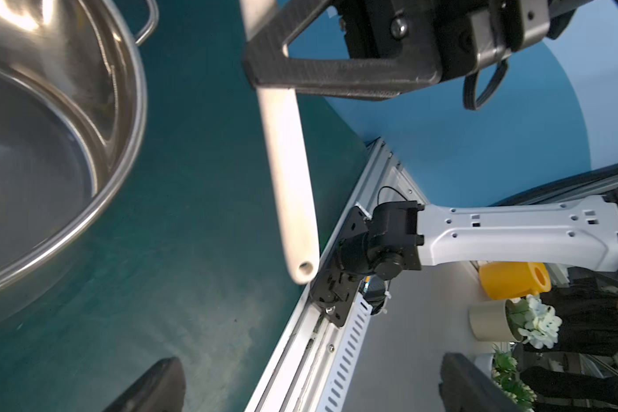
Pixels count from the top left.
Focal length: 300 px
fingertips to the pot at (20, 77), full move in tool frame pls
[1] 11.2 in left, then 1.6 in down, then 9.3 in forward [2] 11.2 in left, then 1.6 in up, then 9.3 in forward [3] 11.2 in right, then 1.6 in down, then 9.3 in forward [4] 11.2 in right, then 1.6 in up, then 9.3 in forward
2
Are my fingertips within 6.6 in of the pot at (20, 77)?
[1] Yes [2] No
2
